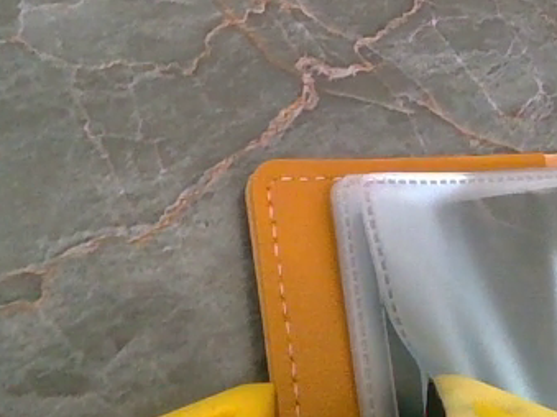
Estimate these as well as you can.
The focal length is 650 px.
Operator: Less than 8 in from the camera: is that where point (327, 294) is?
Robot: yes
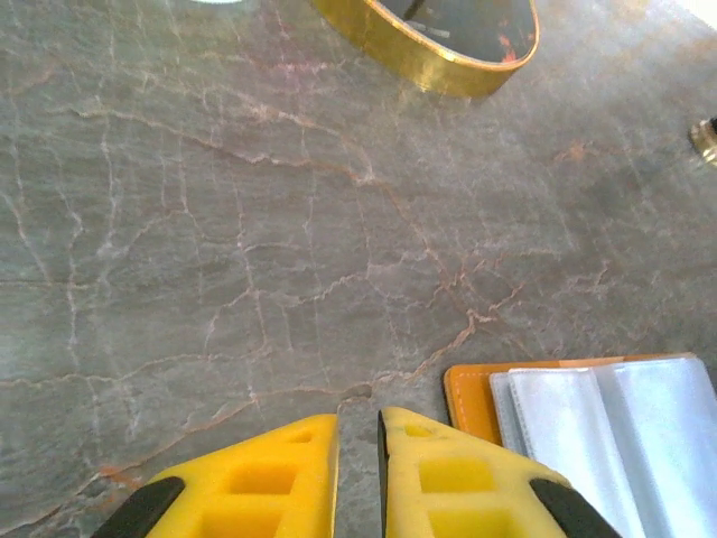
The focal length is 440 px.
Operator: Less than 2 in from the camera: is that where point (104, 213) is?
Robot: no
